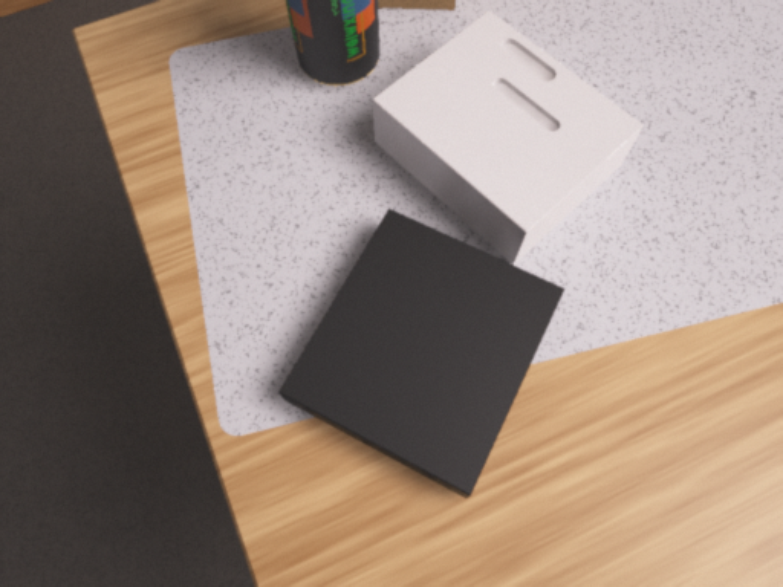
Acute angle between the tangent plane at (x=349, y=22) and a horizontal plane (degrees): 90
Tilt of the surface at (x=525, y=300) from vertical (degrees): 90
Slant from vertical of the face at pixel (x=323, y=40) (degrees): 0
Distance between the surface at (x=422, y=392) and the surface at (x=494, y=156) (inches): 5.0
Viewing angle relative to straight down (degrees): 22
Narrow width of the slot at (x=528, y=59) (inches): 0.4
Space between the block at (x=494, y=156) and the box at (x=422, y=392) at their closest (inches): 0.4
